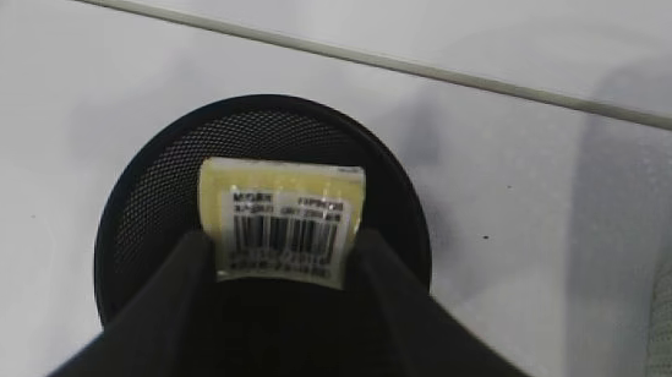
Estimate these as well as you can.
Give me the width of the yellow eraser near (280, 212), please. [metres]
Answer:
Probably around 0.029 metres.
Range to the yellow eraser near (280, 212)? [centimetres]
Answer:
The depth is 11.1 centimetres.
